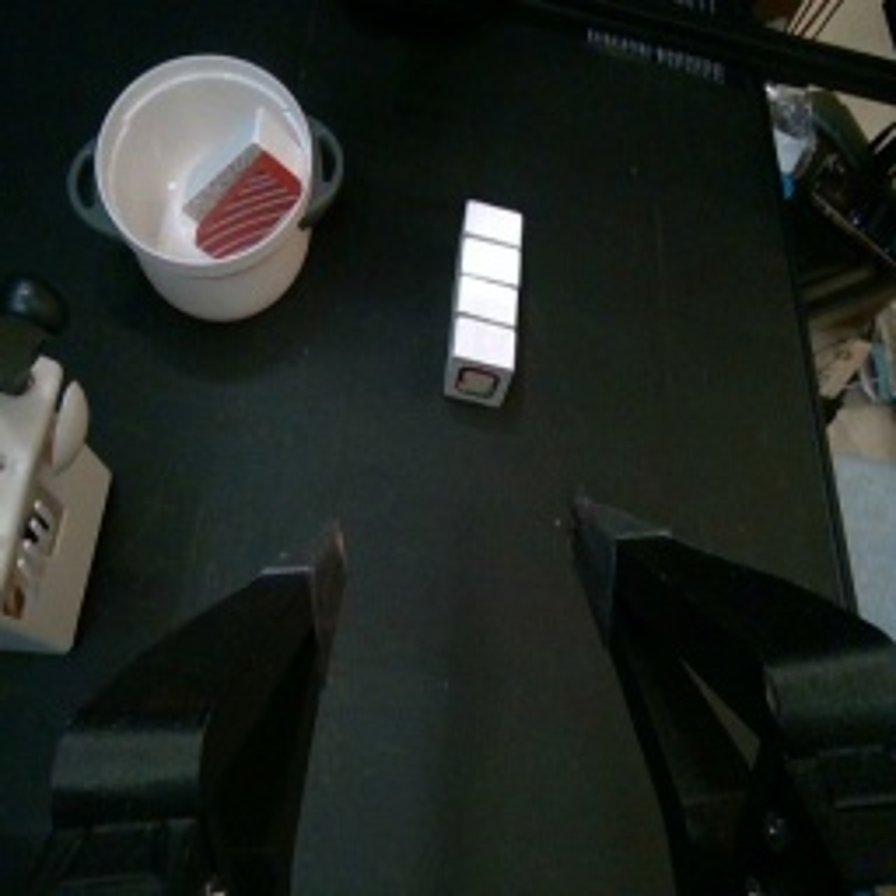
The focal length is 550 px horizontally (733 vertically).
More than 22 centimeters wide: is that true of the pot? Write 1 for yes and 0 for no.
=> 0
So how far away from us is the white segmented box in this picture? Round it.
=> 32 centimeters
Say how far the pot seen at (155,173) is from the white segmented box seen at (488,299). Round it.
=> 21 centimeters
